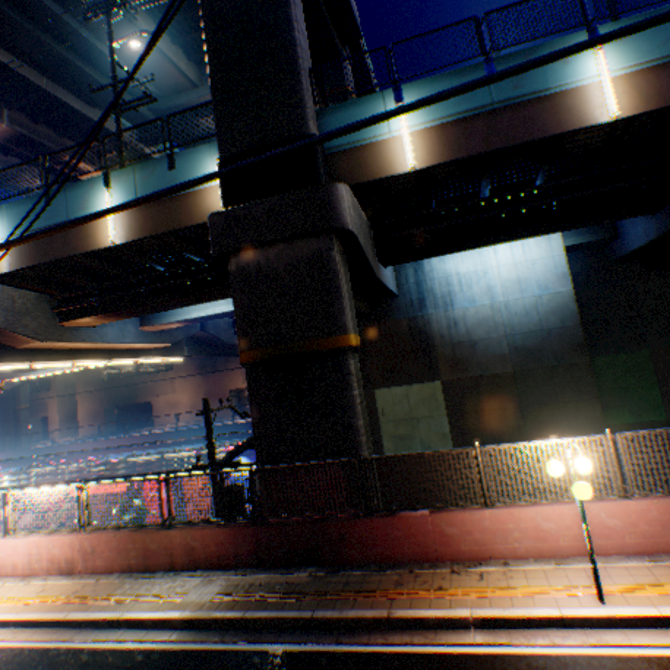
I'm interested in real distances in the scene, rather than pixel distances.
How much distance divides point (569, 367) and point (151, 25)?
28605mm

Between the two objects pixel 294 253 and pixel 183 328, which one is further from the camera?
pixel 183 328

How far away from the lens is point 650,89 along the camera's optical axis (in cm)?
1141

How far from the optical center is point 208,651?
855 cm

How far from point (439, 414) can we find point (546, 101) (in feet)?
43.5

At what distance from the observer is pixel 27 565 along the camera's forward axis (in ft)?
41.9

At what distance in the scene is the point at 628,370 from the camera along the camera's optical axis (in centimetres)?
2134

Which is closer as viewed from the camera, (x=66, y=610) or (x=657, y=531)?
(x=657, y=531)

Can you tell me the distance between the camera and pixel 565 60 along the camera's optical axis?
466 inches

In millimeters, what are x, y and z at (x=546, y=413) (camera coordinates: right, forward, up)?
(8738, 20089, -3138)

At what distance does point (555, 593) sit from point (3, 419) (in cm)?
6160

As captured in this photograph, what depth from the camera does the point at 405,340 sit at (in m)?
21.5

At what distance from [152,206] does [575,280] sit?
730 inches

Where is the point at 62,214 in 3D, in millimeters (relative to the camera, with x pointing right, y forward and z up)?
(-9510, 15671, 4247)

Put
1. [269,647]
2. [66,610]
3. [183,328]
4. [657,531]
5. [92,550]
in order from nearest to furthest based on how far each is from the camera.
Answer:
[269,647]
[657,531]
[66,610]
[92,550]
[183,328]

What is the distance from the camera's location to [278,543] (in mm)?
11064

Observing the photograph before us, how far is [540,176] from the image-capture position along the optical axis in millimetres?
14422

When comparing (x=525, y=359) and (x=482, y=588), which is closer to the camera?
(x=482, y=588)

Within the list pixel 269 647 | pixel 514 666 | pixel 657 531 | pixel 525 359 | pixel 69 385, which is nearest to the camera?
pixel 514 666

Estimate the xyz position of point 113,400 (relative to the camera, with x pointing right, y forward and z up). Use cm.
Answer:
(-3032, 6373, -860)

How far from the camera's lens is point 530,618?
26.1 ft

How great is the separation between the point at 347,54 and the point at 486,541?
3030 centimetres

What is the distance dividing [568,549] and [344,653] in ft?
15.6
